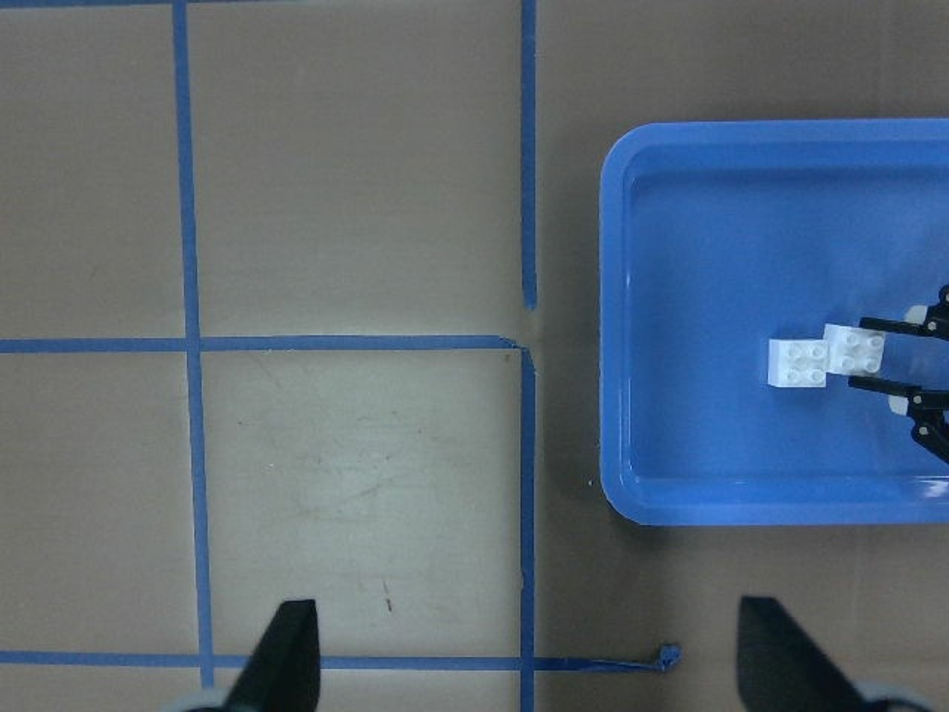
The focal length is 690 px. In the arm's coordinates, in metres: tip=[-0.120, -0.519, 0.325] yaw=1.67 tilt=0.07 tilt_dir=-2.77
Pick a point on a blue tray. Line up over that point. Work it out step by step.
Blue tray: at (752, 233)
Going straight down, the gripper lands at: (508, 415)
Gap right in the picture ≈ 0.171 m
Gap up in the picture ≈ 0.125 m
Picture right, in the arm's axes = (cos(yaw), sin(yaw)) = (cos(1.67), sin(1.67)) = (-0.099, 0.995)
Picture up, in the arm's axes = (-sin(yaw), cos(yaw)) = (-0.995, -0.099)
Move = gap right × picture right + gap up × picture up = 0.171 × (-0.099, 0.995) + 0.125 × (-0.995, -0.099) = (-0.141, 0.158) m
Goal = tip + move = (-0.120, -0.519) + (-0.141, 0.158) = (-0.261, -0.361) m
Length of the move = √((-0.141)² + 0.158²) = 0.212 m
Lined up before moving (within 0.02 m)? 0.212 ≥ 0.02, so no
